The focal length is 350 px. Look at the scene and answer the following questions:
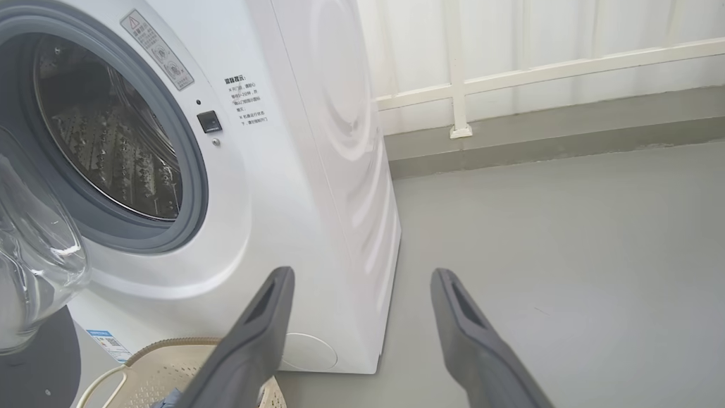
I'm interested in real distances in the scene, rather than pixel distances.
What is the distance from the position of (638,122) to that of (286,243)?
1.124 meters

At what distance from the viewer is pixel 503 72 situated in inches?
47.26

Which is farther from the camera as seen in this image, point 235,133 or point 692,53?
point 692,53

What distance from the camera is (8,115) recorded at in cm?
46.8

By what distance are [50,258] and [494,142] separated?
1144 mm

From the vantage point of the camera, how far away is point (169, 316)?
572 millimetres

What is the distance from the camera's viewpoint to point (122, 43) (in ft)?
1.203

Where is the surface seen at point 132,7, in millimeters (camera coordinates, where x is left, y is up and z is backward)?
(222, 190, -346)

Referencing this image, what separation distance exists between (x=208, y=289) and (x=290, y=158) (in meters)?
0.277

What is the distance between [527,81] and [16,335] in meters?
1.324

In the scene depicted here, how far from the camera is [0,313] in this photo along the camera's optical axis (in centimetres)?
29.4

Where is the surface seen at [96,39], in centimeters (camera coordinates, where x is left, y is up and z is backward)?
(27.9, 17.2, -36.8)

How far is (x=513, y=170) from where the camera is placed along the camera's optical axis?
44.13 inches

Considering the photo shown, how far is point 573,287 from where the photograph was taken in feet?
2.172

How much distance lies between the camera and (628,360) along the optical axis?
511 millimetres

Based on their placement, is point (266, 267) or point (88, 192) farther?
point (88, 192)

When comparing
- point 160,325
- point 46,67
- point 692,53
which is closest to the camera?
point 46,67

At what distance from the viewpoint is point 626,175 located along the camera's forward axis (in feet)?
3.103

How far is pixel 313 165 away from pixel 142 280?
391 mm

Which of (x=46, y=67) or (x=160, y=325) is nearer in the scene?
(x=46, y=67)

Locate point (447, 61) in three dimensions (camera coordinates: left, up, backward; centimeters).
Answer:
(-27.4, 46.3, -121.2)

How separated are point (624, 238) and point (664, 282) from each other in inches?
5.59

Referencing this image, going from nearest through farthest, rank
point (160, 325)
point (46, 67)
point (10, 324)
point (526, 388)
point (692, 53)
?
point (526, 388) < point (10, 324) < point (46, 67) < point (160, 325) < point (692, 53)
